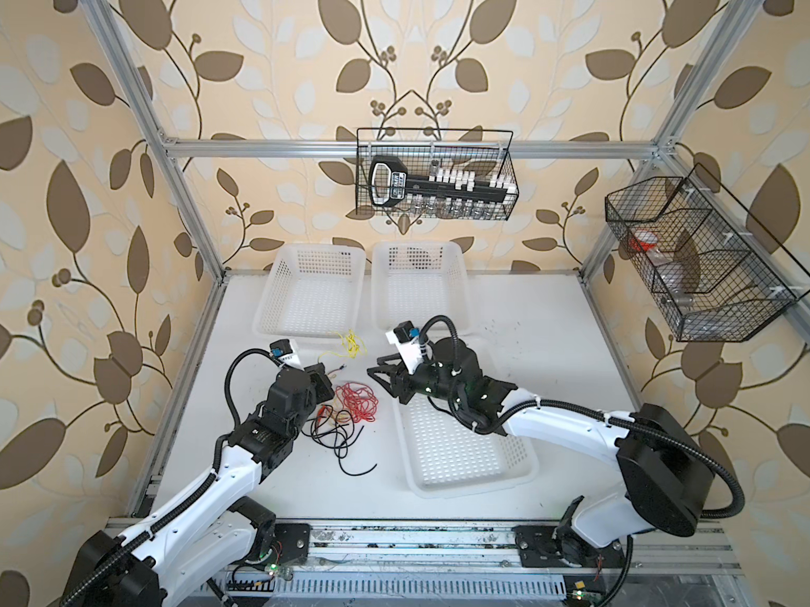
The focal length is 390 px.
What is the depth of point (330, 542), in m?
0.765
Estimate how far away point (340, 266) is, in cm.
118.3
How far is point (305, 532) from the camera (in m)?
0.766
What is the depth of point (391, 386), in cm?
72.0
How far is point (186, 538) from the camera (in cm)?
46.3
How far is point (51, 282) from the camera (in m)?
0.647
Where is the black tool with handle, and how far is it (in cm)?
(390, 184), 85.7 cm
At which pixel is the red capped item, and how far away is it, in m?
(642, 241), 0.817 m
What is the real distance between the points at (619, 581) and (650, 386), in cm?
48.3
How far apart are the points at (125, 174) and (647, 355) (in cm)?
131.6
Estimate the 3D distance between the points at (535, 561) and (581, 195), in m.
0.880
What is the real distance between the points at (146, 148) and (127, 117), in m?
0.074
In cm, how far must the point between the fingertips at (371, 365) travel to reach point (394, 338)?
11.5
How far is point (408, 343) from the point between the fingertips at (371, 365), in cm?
12.9
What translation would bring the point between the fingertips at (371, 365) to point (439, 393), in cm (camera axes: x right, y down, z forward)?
12.1, 3.3, -10.8
